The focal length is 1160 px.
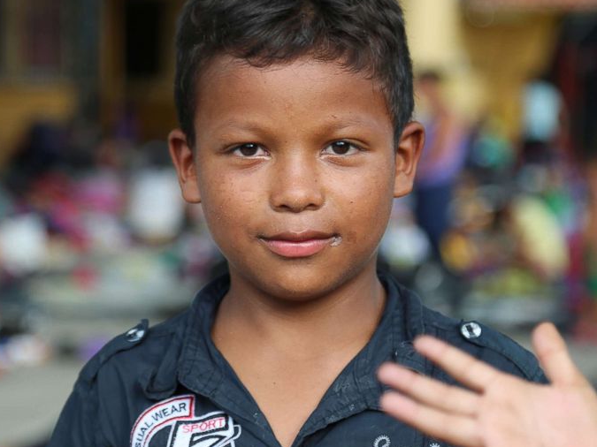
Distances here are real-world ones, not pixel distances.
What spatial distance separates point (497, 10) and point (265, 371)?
17.8m

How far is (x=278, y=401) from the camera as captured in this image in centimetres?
161

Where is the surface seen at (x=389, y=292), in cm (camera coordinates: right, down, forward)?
(14, 10, 173)

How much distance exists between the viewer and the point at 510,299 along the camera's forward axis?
27.9 feet

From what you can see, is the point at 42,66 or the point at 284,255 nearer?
the point at 284,255

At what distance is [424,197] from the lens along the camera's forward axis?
7.95 meters

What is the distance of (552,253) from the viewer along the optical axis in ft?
30.7

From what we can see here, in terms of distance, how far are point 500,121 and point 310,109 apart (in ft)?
62.4

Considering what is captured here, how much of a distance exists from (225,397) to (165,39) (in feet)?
63.6

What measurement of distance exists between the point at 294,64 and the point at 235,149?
5.7 inches

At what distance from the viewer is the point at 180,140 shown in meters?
1.76

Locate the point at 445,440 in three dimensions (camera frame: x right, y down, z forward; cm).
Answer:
(16, 24, 129)

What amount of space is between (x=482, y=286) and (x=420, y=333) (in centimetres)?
723

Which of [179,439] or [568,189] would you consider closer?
[179,439]

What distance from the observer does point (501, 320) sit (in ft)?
25.1

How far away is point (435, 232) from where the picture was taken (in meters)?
7.98

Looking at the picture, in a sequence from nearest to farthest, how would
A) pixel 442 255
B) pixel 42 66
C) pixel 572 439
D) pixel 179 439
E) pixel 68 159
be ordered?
pixel 572 439, pixel 179 439, pixel 442 255, pixel 68 159, pixel 42 66

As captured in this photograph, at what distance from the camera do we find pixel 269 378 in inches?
64.4

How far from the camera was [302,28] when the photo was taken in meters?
1.57

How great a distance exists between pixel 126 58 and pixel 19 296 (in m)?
13.2

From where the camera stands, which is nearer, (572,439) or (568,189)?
(572,439)

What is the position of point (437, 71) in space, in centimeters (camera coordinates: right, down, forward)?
(100, -109, 836)

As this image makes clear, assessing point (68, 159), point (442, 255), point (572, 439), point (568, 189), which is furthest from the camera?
point (68, 159)
